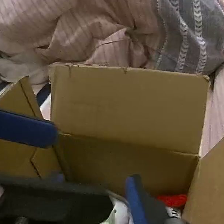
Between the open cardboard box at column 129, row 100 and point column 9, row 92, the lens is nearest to point column 9, row 92.
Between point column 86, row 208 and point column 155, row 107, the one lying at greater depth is point column 155, row 107.
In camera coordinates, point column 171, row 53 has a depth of 41.5 cm.
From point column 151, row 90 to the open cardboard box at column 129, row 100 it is 2.1 cm.
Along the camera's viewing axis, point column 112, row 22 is 43.0 cm out.
